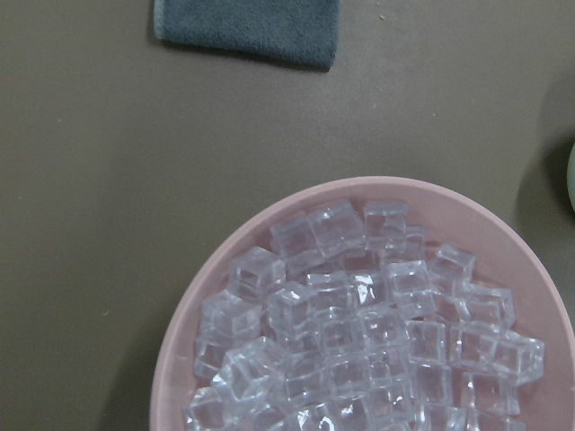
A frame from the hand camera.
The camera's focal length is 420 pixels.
What distance is the spot at pixel (340,209) from the camera at? In cm, please. A rough figure will do. Use a full sentence. The spot at pixel (340,209) appears at a camera distance of 21 cm.
depth of the spot at pixel (522,389)
In cm, please. A rough figure will do. Use a full sentence. The camera is separated from the spot at pixel (522,389) by 22 cm.
what is distance of the spot at pixel (478,224) to the camera
In cm, please. A rough figure will do. Use a full sentence. In camera coordinates, the spot at pixel (478,224) has a depth of 21 cm.
Between the spot at pixel (508,308) and the spot at pixel (421,294), how far is it? In cm, please. A rough figure will do. Use a full sentence. Measured point to point, the spot at pixel (421,294) and the spot at pixel (508,308) are 5 cm apart.
Give the depth of the spot at pixel (421,294) relative to the camera. In cm, please. A rough figure will do. Use a full sentence. The camera is separated from the spot at pixel (421,294) by 23 cm.
Please compute the straight-line distance between the spot at pixel (478,224) and the spot at pixel (522,389). In cm, please. A rough figure will do. Use a full sentence. Between the spot at pixel (478,224) and the spot at pixel (522,389), the distance is 10 cm.
Between the spot at pixel (497,171) and the spot at pixel (508,308), what's closest to the camera? Use a full sentence. Weighing the spot at pixel (497,171) against the spot at pixel (508,308) for camera distance, the nearer is the spot at pixel (508,308).
